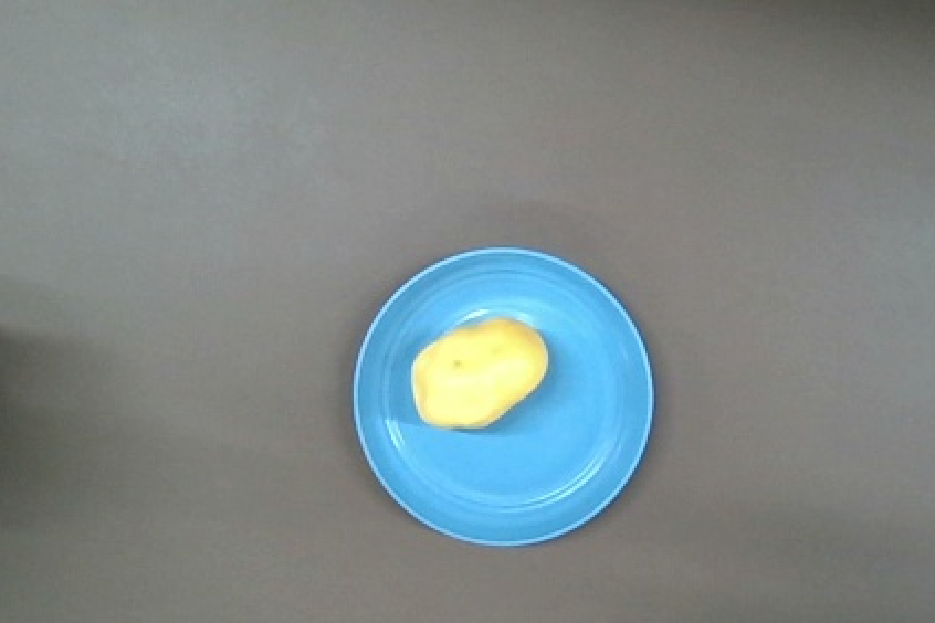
Q1. Should I tell someone to clear more table space for the yellow potato than for the plate @ (x=513, y=482)?
A) no
B) yes
A1. A)

Q2. Suppose a life-size photo of the yellow potato is scaled to the real-world size of the plate @ (x=513, y=482). Does it get enlarged?
A) yes
B) no
A2. A)

